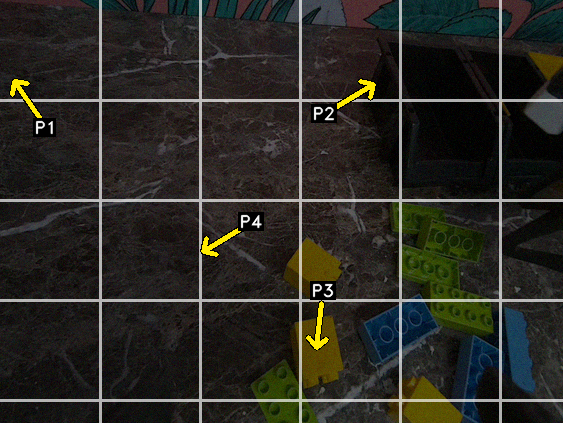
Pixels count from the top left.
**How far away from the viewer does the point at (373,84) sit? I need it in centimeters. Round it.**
40 cm

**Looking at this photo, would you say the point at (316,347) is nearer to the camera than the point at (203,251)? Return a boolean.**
True

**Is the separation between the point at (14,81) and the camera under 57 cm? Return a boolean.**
True

